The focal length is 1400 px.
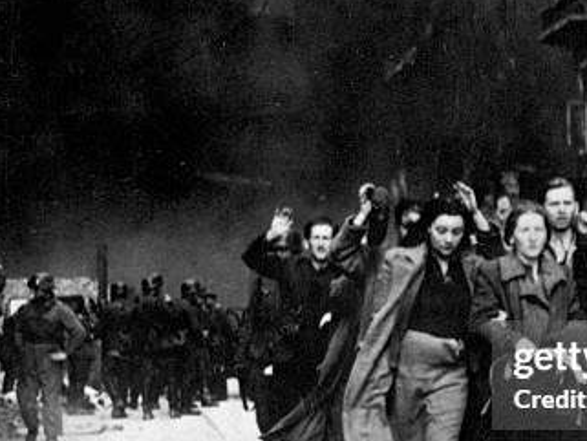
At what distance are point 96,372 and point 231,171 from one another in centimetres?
509

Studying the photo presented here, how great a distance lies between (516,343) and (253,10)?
8061 millimetres

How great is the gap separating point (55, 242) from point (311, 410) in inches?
409

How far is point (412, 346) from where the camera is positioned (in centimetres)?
692

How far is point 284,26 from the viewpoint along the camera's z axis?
622 inches

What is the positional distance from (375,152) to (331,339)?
17.3m

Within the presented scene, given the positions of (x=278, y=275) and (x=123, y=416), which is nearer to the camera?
(x=278, y=275)

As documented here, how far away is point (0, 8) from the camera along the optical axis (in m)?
11.4

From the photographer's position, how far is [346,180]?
27.5 m

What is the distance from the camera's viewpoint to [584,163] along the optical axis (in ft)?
86.4

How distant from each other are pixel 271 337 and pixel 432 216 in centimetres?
324

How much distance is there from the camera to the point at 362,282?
8.39 meters

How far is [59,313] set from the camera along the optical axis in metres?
15.7

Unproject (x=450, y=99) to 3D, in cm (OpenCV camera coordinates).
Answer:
(254, -195, 2247)

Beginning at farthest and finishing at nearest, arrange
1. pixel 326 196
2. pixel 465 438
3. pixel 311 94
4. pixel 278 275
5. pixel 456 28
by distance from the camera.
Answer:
pixel 326 196
pixel 311 94
pixel 456 28
pixel 278 275
pixel 465 438

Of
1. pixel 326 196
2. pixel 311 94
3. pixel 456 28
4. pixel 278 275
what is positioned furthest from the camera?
pixel 326 196

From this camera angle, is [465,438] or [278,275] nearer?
[465,438]

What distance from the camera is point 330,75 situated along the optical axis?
2085 cm

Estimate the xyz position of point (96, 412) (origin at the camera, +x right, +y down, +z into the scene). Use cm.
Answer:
(-292, 285, 2090)

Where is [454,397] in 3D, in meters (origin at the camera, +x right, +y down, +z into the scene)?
(0.79, 0.87, 6.83)

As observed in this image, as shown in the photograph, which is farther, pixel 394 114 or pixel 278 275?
pixel 394 114

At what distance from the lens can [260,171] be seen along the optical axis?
25.6m

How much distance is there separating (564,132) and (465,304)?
19.8m
